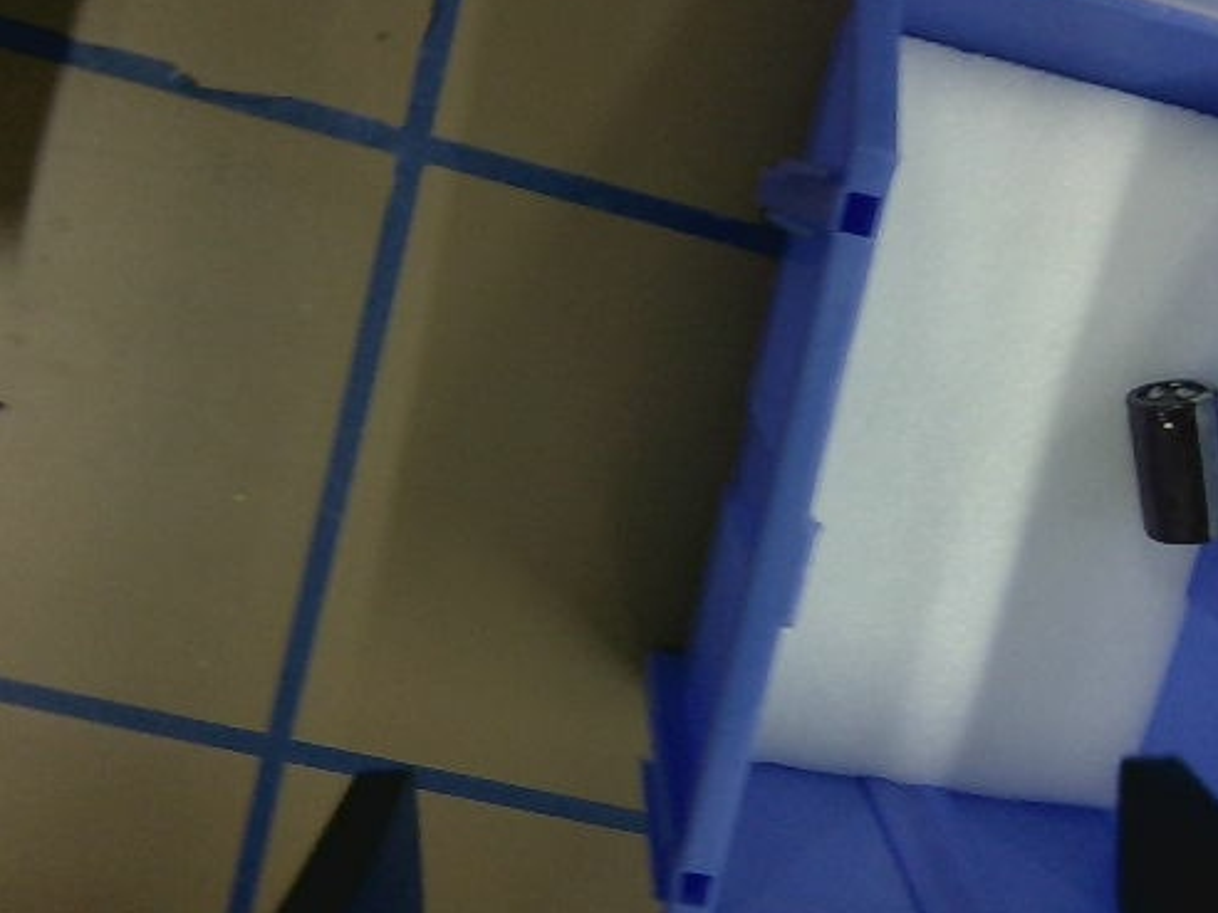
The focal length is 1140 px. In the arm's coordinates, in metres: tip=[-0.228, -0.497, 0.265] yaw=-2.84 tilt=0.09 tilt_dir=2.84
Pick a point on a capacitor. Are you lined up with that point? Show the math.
Capacitor: at (1177, 419)
Going straight down, the gripper lands at: (653, 414)
Gap right in the picture ≈ 0.191 m
Gap up in the picture ≈ -0.003 m
Picture right, in the arm's axes = (cos(yaw), sin(yaw)) = (cos(-2.84), sin(-2.84)) = (-0.955, -0.297)
Picture up, in the arm's axes = (-sin(yaw), cos(yaw)) = (0.297, -0.955)
Move = gap right * picture right + gap up * picture up = 0.191 * (-0.955, -0.297) + (-0.003) * (0.297, -0.955) = (-0.183, -0.054) m
Target = tip + move = (-0.228, -0.497) + (-0.183, -0.054) = (-0.411, -0.551) m
Distance to move = sqrt((-0.183)^2 + (-0.054)^2) = 0.191 m
Lined up (within 0.02 m)? 0.191 >= 0.02, so no
